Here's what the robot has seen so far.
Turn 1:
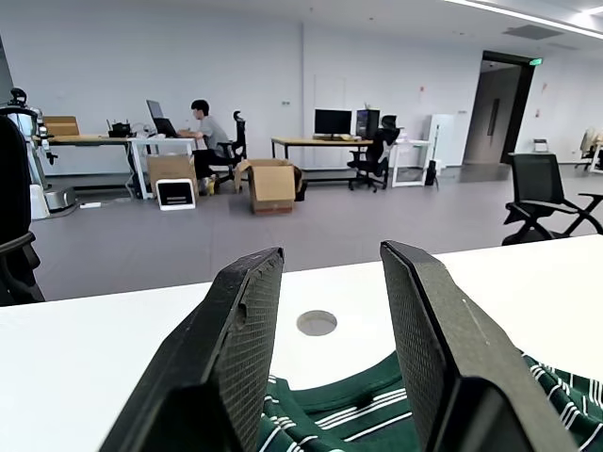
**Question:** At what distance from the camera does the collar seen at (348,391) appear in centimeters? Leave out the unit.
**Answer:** 26.9

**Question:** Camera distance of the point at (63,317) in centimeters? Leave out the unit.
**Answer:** 36.8

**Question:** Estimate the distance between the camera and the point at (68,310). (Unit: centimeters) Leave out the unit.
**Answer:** 38.2

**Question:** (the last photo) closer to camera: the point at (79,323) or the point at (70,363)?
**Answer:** point at (70,363)

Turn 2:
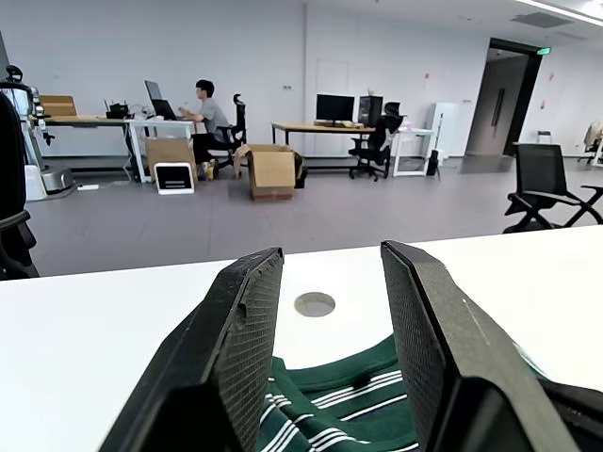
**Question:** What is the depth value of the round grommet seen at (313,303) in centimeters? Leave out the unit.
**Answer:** 38.2

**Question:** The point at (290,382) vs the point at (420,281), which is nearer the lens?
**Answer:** point at (420,281)

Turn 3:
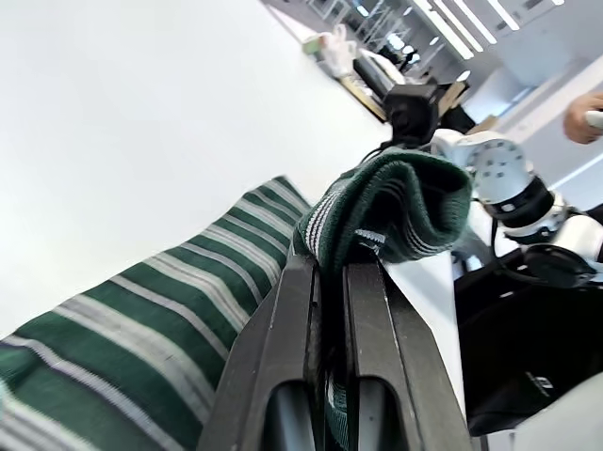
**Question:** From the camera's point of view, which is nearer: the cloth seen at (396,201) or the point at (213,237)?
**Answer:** cloth seen at (396,201)

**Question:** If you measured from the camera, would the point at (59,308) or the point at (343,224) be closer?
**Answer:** point at (343,224)

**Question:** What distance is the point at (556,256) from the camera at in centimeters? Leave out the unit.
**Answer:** 33.8

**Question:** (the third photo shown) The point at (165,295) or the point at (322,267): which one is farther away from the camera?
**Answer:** point at (165,295)

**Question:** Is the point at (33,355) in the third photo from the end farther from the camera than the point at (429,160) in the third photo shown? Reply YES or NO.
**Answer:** YES

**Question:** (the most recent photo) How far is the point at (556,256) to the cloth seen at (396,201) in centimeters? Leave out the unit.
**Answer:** 37.2

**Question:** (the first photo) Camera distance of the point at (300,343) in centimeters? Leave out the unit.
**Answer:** 34.3

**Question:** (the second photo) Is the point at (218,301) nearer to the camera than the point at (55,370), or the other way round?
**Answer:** point at (218,301)

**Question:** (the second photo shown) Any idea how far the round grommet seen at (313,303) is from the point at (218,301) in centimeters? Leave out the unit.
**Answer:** 32.7

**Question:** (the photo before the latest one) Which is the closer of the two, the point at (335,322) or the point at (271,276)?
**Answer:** point at (271,276)

